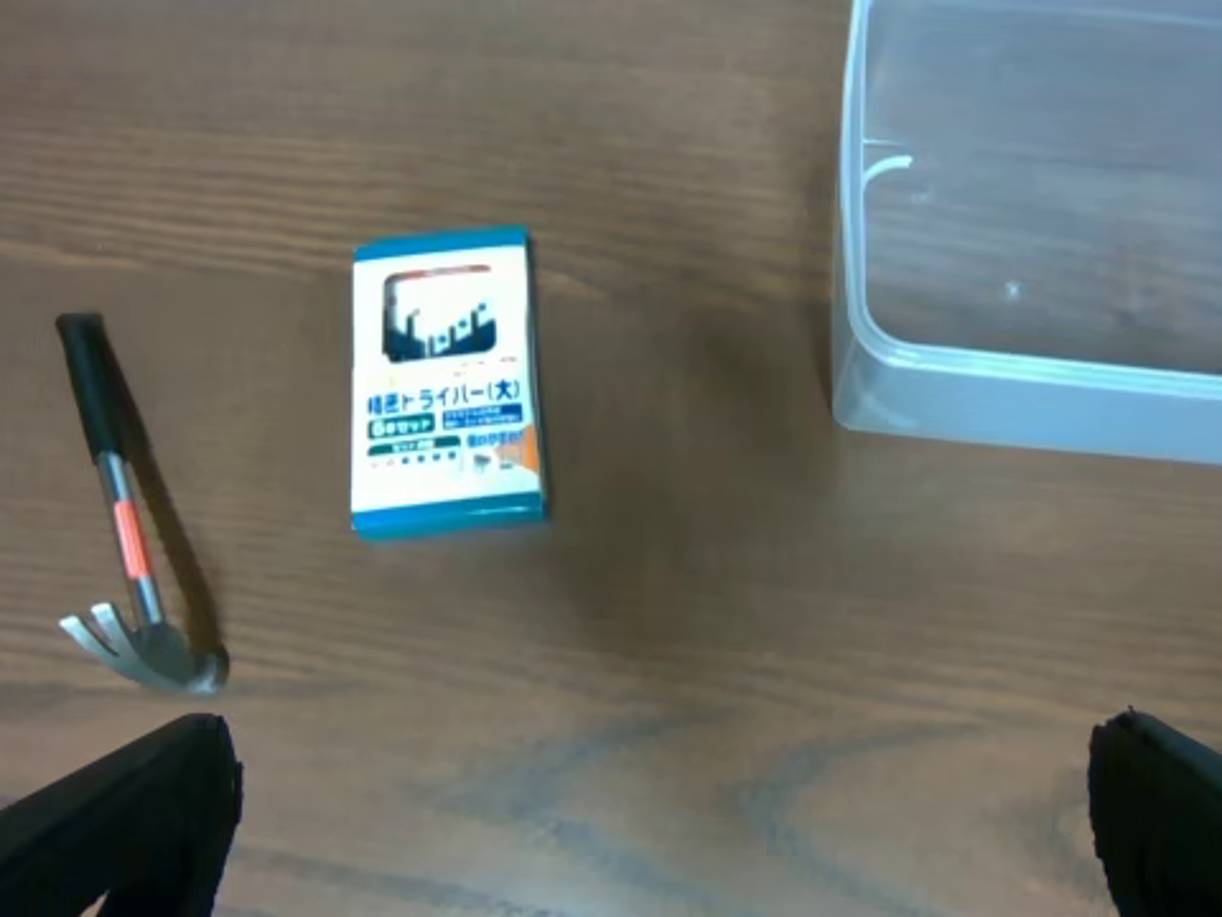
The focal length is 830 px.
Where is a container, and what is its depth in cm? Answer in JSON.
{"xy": [1169, 187], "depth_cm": 42.0}
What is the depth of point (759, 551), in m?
0.349
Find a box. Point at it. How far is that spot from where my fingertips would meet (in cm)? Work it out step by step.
Where the fingertips would meet: at (682, 751), depth ≈ 9.5 cm
Box: at (449, 475), depth ≈ 33.4 cm
Ahead = object depth − fingertip depth = 33.4 − 9.5 = 23.9 cm
Right of the fingertips ≈ -9.6 cm
Down from the fingertips ≈ -2.7 cm
Total distance = √(ahead² + right² + down²) = √(23.9² + (-9.6)² + (-2.7)²) = 25.9 cm
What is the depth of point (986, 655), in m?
0.337
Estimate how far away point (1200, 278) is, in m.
0.401
